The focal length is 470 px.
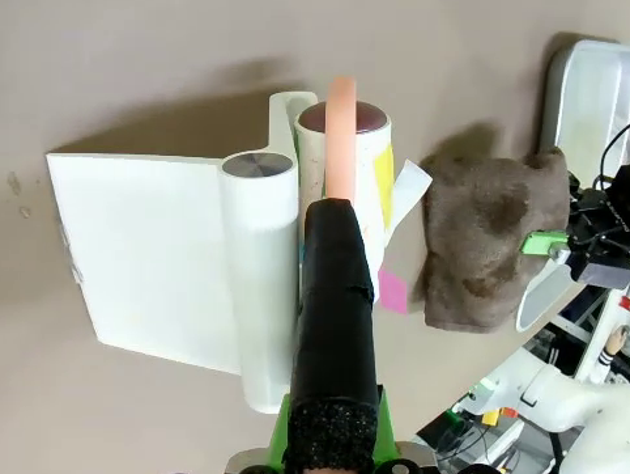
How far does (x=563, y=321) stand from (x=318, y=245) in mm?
2213

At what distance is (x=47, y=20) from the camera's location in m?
0.16

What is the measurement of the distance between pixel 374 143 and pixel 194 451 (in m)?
0.25

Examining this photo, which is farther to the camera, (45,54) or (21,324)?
(21,324)

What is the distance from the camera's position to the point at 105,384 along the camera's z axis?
0.794 feet

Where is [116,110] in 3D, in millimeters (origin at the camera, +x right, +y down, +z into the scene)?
(-87, -57, 192)

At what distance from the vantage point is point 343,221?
0.16 metres

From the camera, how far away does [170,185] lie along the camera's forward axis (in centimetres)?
16.7

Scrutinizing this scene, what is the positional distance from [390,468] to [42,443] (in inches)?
9.01

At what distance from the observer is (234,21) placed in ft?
0.69

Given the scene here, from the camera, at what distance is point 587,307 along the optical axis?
203.8cm

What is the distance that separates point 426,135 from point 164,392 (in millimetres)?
251

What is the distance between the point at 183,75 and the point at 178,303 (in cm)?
10.4

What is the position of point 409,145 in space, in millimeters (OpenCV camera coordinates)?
(67, -64, 326)

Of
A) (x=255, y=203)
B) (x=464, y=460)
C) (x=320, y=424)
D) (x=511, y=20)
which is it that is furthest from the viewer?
(x=464, y=460)

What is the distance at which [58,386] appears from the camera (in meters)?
0.22

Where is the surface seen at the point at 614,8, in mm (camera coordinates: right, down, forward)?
(396, -306, 485)

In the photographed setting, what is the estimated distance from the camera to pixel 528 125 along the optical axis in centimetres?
42.7

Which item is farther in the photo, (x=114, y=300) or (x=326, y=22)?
(x=326, y=22)

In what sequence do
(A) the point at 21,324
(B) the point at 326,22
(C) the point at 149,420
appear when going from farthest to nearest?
(C) the point at 149,420, (B) the point at 326,22, (A) the point at 21,324

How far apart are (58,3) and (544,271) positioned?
647 millimetres

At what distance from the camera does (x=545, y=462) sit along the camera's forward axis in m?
2.02

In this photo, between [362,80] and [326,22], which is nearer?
[326,22]
